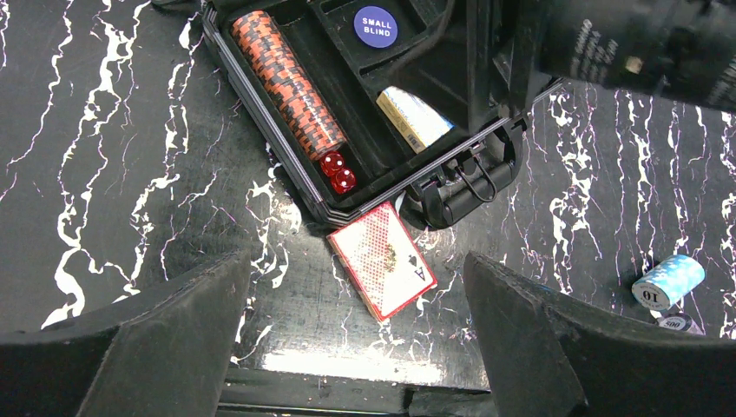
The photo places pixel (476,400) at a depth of 37 cm.
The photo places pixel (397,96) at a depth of 36 cm.
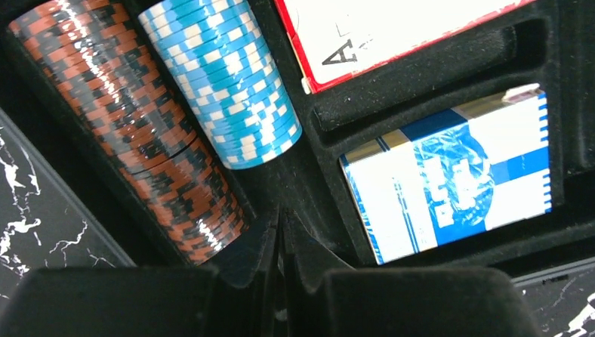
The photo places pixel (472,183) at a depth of 16 cm.
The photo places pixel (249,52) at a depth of 12 cm.
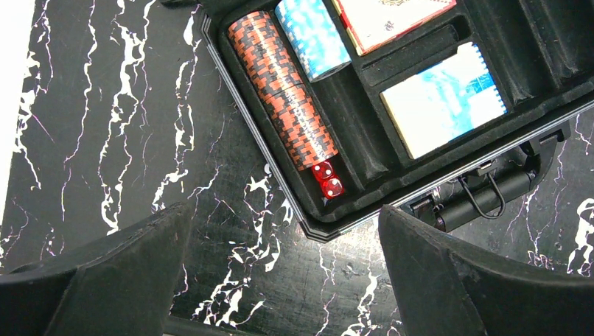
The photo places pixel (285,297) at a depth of 32 cm.
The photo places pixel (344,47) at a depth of 27 cm.
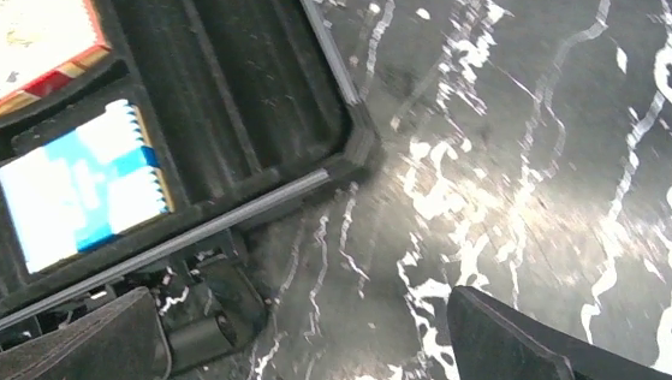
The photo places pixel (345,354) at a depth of 28 cm.
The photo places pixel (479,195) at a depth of 28 cm.
